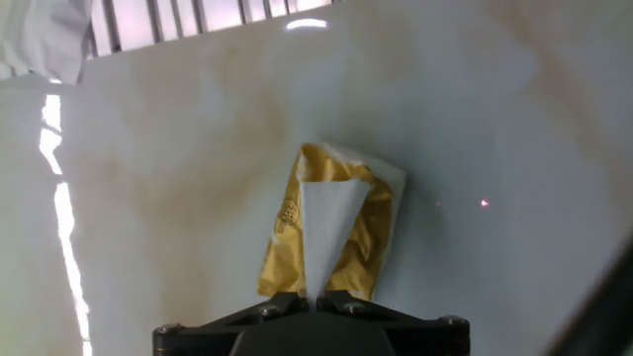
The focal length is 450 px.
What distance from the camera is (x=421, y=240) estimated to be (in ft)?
1.268

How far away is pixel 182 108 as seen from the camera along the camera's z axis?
0.396m

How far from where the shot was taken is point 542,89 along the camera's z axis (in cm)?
37.4

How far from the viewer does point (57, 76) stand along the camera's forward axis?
401 millimetres

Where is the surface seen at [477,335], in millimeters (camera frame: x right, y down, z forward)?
(136, 139, 387)

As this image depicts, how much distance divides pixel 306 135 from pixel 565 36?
230mm

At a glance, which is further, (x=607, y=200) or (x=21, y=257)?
(x=21, y=257)

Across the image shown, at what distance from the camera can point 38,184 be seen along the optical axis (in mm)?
408

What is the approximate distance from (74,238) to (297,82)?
9.71 inches

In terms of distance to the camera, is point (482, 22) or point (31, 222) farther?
point (31, 222)

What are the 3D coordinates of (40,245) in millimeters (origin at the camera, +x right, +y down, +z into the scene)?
(-256, 66, 411)

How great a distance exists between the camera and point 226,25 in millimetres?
390

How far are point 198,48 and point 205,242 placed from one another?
0.171 meters

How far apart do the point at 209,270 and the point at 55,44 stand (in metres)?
0.242

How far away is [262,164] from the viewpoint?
0.393 metres

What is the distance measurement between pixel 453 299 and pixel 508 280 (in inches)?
1.94

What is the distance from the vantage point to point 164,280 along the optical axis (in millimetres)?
405

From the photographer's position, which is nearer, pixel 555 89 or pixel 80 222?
pixel 555 89

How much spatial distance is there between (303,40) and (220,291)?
23.4 cm

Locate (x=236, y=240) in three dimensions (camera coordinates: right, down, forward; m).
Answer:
(-0.074, 0.060, 0.398)

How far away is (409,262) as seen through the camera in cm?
38.8
